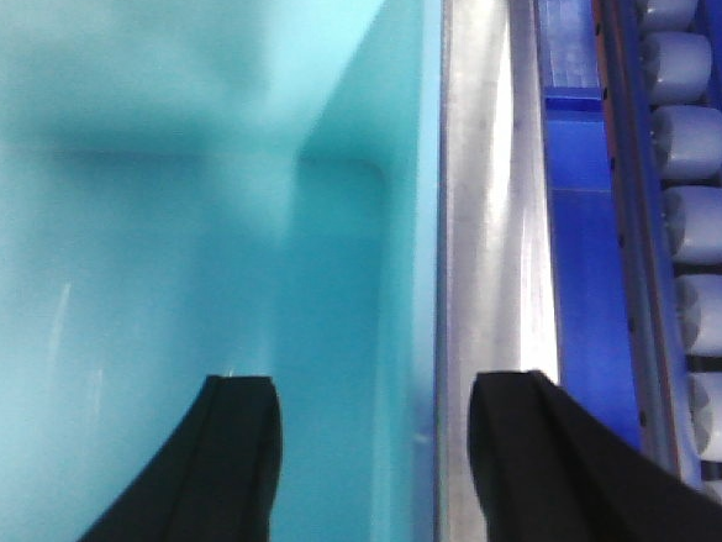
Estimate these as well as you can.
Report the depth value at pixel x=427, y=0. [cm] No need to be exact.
16 centimeters.

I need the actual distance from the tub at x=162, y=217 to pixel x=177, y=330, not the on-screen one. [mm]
40 millimeters.

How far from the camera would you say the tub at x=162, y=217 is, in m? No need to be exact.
0.22 meters.

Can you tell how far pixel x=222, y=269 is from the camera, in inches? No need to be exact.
8 inches.

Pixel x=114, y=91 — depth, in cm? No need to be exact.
20 centimeters.

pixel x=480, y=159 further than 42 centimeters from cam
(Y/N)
N.

